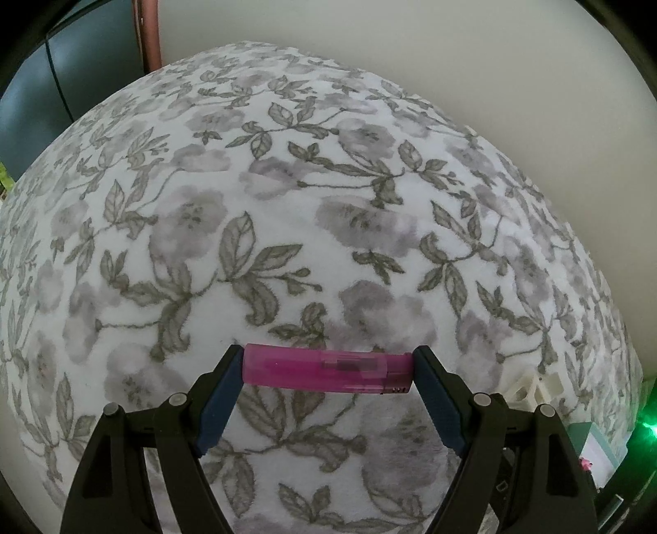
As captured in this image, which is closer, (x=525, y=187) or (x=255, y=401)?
(x=255, y=401)

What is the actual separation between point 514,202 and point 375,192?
0.189 meters

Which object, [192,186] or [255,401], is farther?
[192,186]

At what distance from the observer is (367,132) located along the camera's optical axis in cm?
23.2

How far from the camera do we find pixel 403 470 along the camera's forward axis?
11.9cm

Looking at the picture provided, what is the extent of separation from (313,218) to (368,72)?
14.25 inches

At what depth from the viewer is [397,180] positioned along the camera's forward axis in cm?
20.7

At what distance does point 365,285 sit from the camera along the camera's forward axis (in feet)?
0.535

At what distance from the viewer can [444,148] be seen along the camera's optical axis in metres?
0.245

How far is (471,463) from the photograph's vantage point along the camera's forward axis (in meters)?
0.045

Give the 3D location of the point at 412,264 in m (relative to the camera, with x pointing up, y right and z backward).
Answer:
(0.013, 0.061, -0.174)

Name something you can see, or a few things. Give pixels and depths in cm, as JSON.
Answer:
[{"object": "pink lighter", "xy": [327, 370], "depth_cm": 10.6}, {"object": "floral blanket", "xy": [288, 206], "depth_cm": 17.7}]

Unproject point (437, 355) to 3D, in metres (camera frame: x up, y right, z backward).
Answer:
(-0.048, 0.073, -0.151)

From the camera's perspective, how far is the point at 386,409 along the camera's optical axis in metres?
0.134

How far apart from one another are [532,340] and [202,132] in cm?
37.7

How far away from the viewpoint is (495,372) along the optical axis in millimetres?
150

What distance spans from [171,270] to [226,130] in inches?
6.40

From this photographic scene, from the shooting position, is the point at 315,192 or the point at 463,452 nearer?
the point at 463,452
